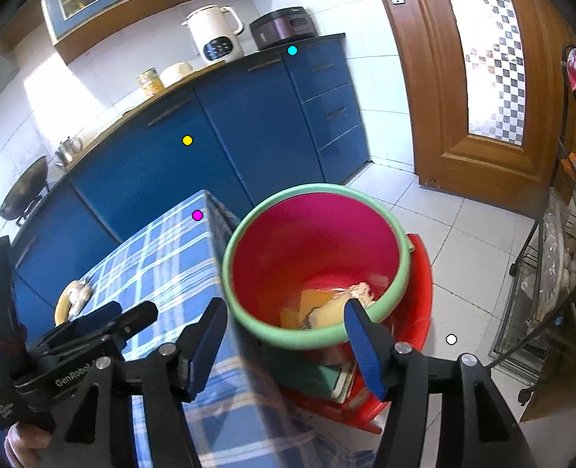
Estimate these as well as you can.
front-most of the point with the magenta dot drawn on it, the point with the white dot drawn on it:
the point with the magenta dot drawn on it
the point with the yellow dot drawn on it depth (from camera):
65.7 centimetres
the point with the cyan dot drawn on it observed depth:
73.5 centimetres
